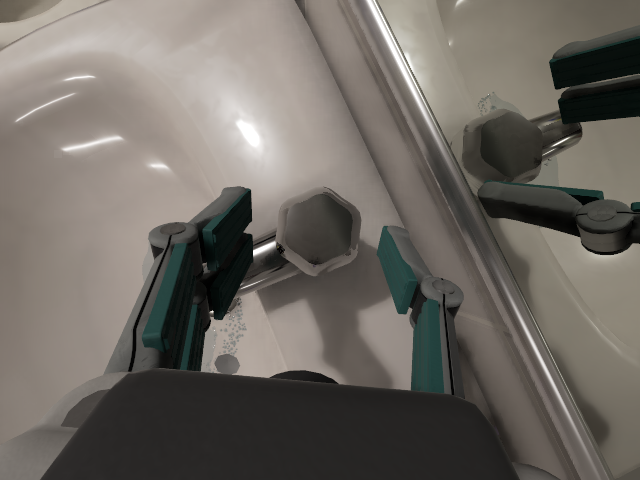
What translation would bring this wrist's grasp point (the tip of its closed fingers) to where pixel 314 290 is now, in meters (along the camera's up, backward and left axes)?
(-0.040, -0.095, 0.002)

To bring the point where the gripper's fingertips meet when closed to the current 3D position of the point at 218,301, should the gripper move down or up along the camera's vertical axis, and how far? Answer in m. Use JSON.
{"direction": "down", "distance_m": 0.021}

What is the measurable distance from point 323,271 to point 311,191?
0.048 meters

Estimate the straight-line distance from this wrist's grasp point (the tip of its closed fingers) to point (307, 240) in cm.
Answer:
1.8

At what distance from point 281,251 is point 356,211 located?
50 millimetres

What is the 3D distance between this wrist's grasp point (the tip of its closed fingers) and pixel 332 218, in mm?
26

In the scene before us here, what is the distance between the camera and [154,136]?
0.307 m

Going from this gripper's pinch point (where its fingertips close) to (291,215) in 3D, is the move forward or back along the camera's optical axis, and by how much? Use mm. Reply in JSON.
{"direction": "forward", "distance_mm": 19}

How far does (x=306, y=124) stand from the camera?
240 millimetres

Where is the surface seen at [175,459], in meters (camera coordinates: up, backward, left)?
(-0.014, -0.017, 0.009)

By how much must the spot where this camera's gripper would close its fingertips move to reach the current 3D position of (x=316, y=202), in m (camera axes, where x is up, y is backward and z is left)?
(0.025, -0.019, 0.000)

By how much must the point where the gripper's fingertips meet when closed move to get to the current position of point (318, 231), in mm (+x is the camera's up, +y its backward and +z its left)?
(9, -17, -2)

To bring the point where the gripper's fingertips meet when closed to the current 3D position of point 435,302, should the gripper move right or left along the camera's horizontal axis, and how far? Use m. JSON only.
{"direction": "right", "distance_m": 0.042}

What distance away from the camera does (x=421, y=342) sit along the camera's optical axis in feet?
0.265

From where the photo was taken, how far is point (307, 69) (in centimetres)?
24.4

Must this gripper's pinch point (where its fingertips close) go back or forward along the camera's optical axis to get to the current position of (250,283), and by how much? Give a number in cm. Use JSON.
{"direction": "forward", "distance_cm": 5.3}

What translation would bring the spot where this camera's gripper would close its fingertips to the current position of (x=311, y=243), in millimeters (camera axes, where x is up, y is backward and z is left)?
(2, -17, 2)

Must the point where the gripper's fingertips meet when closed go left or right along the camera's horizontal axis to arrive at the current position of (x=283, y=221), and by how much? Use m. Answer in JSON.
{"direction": "left", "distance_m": 0.019}

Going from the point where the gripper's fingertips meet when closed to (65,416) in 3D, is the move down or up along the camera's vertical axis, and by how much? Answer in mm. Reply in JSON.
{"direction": "down", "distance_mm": 22}

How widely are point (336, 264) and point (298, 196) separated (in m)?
0.046
